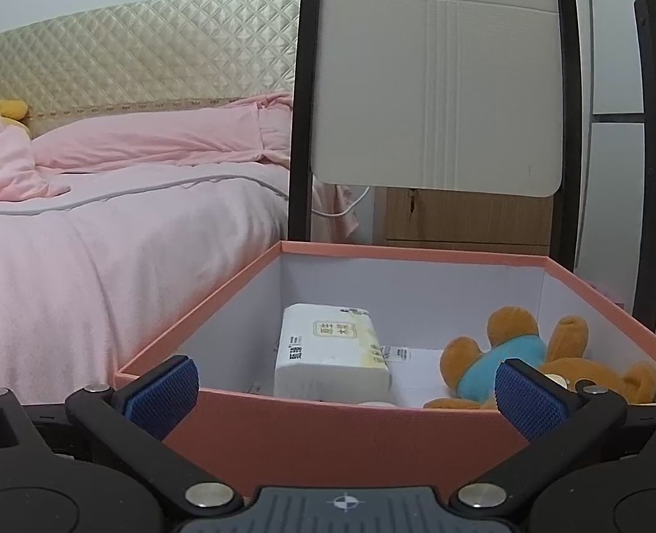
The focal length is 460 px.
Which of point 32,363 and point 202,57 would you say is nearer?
point 32,363

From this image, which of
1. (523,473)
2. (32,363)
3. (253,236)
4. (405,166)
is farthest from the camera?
(405,166)

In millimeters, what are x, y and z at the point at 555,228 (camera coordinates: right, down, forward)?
(270, -43, 505)

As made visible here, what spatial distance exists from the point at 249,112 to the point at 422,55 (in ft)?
1.755

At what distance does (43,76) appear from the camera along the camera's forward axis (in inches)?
47.77

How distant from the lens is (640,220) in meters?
1.020

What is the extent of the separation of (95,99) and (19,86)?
1.152 ft

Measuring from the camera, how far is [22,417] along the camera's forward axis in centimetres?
7.5

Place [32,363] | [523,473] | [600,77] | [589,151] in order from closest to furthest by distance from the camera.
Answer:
[523,473]
[32,363]
[600,77]
[589,151]

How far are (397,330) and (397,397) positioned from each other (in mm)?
111

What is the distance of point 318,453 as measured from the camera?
182 mm

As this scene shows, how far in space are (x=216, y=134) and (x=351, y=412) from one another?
820mm

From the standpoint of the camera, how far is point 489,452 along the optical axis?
0.174m

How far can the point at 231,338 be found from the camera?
14.07 inches

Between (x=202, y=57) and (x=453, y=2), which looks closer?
(x=453, y=2)

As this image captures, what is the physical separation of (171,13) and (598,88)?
1331 millimetres

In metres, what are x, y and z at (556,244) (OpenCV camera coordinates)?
(0.269, -0.024, 0.500)

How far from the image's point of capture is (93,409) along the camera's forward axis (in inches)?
3.34

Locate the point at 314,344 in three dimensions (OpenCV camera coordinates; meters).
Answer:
(-0.011, 0.062, 0.368)

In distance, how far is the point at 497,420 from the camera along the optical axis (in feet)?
0.560

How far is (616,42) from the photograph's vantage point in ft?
3.448

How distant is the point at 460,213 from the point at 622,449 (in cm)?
89.9

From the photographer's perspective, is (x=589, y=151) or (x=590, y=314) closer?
(x=590, y=314)
